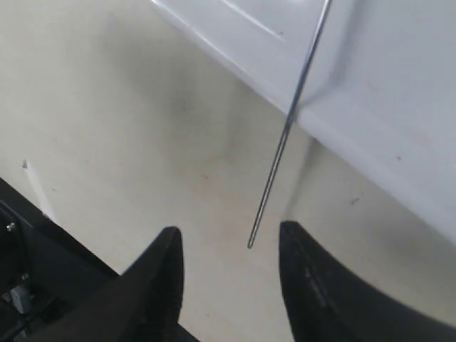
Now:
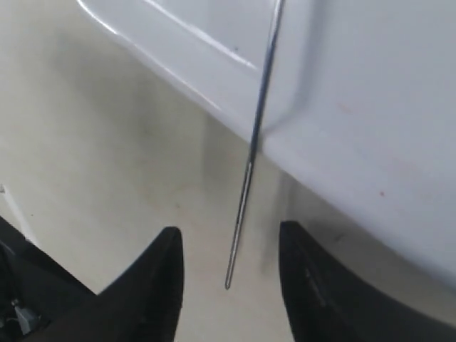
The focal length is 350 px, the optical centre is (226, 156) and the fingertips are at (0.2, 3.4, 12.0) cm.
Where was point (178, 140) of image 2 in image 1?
[215, 114]
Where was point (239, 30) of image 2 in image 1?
[285, 17]
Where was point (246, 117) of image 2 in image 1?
[286, 92]
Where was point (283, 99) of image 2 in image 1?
[320, 76]
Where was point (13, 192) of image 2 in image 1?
[36, 166]
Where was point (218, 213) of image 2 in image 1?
[245, 181]
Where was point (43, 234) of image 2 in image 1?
[63, 209]
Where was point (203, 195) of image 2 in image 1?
[234, 165]
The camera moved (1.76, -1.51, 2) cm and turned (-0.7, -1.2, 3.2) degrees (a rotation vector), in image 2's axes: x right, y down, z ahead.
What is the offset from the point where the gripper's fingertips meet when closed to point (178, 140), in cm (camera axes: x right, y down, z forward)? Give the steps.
Same point in image 1: (215, 114)
Lens distortion: small
With the camera's turn undone = (215, 114) rotated by (0.7, 1.2, -3.2) degrees = (220, 110)
Shift in x = 220 - 178 = 42 px
Pixels from centre = 220 - 226 = -6 px
Depth = (focal length * move right - pixels from centre * move ahead) / shift = (350 * 1.76 - (-6) * 2) / 42 = (616 - (-12)) / 42 = 628 / 42 = 15.0 cm
Right of the camera = (x - centre x) * depth / focal length = (178 - 226) * 15.0 / 350 = -2.1 cm
Down from the camera = (y - centre y) * depth / focal length = (140 - 156) * 15.0 / 350 = -0.7 cm
From the fingertips = (right, down, depth) - fingertips = (-2.1, -0.7, 15.0) - (0.2, 3.4, 12.0) = (-2.3, -4.1, 3.0) cm
Between the fingers? no
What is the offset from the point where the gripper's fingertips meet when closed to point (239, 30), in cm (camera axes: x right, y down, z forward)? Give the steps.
Same point in image 1: (285, 17)
Lens distortion: small
With the camera's turn undone = (285, 17) rotated by (0.7, 1.2, -3.2) degrees = (285, 8)
Shift in x = 285 - 239 = 46 px
Pixels from centre = 285 - 226 = 59 px
Depth = (focal length * move right - pixels from centre * move ahead) / shift = (350 * 1.76 - 59 * 2) / 46 = (616 - 118) / 46 = 498 / 46 = 10.8 cm
Right of the camera = (x - centre x) * depth / focal length = (239 - 226) * 10.8 / 350 = 0.4 cm
Down from the camera = (y - centre y) * depth / focal length = (30 - 156) * 10.8 / 350 = -3.9 cm
From the fingertips = (right, down, depth) - fingertips = (0.4, -3.9, 10.8) - (0.2, 3.4, 12.0) = (0.2, -7.3, -1.2) cm
Between the fingers? no
